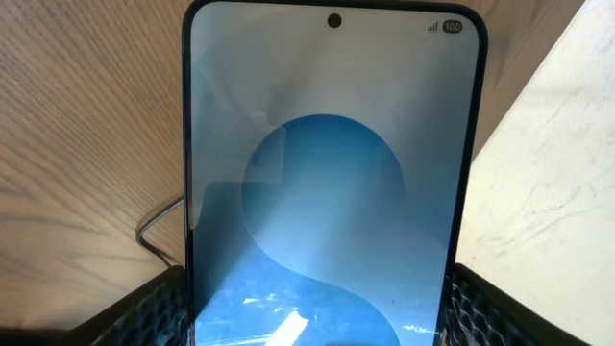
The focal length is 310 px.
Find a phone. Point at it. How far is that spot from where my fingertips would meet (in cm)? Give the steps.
Where the fingertips would meet: at (306, 283), depth ~ 9.5 cm
Phone: at (333, 85), depth ~ 7.6 cm
Forward = object depth - fingertip depth = 7.6 - 9.5 = -1.9 cm
Right of the fingertips ~ 0.7 cm
Down from the fingertips ~ -5.5 cm
Distance = sqrt(forward**2 + right**2 + down**2) = sqrt((-1.9)**2 + 0.7**2 + (-5.5)**2) = 5.9 cm
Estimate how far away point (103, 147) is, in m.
0.222
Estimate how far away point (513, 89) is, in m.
0.408
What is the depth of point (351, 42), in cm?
7.4
